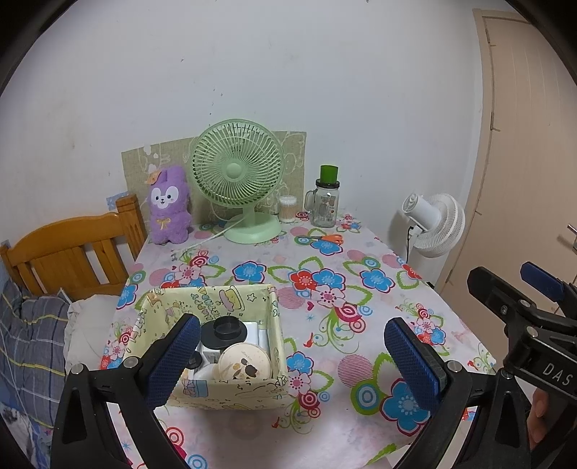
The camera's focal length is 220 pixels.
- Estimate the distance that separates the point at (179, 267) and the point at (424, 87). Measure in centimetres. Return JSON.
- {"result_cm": 112.1}
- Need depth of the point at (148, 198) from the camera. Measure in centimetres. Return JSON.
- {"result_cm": 54.7}
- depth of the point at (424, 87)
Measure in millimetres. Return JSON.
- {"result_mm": 611}
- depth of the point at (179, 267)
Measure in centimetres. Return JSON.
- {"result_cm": 49.6}
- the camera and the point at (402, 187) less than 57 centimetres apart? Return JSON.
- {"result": false}
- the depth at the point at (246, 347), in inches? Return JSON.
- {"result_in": 10.9}
